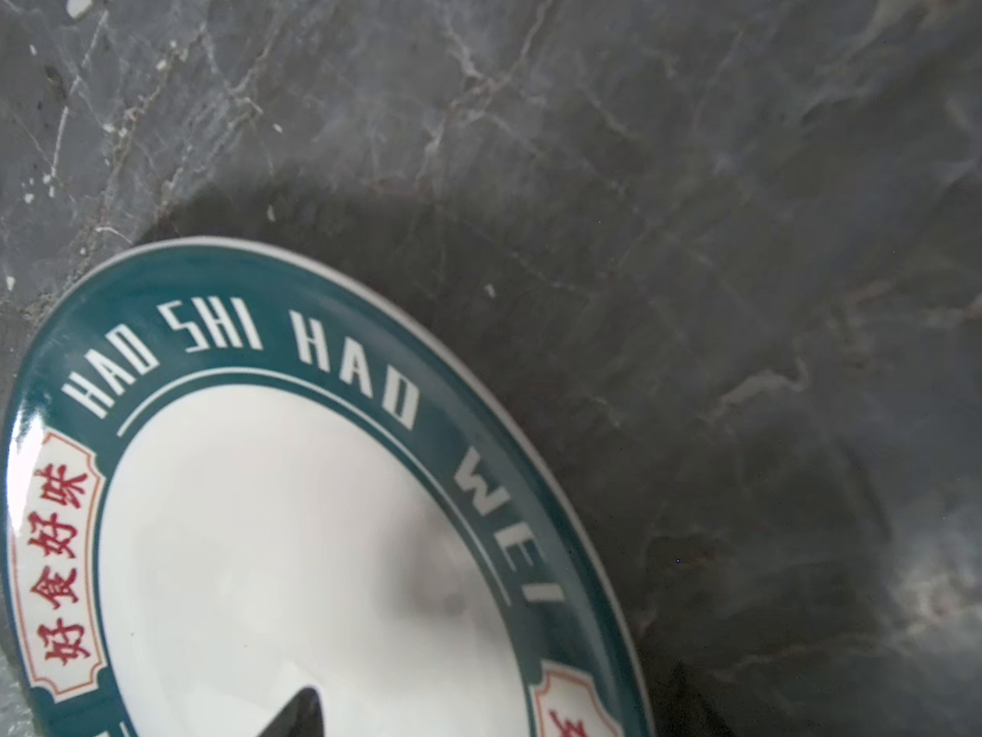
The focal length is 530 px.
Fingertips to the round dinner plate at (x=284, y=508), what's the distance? About 7cm
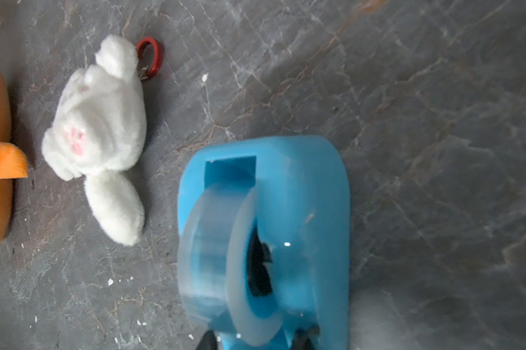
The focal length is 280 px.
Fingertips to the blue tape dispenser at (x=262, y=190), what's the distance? About 5cm
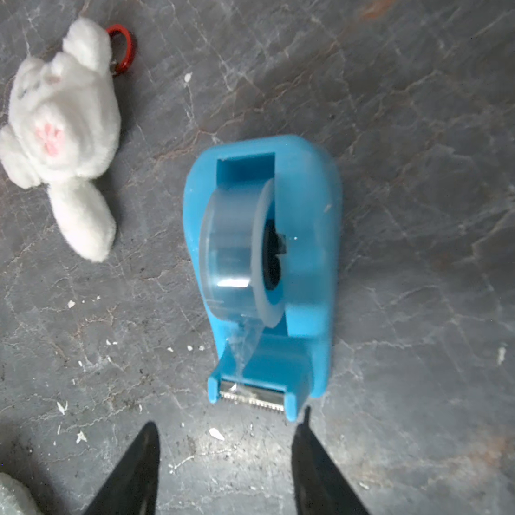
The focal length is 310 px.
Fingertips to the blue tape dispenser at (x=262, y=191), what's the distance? About 7cm
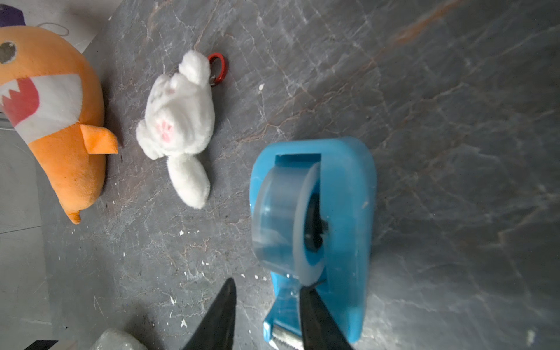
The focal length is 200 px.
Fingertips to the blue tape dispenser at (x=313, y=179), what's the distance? About 5cm
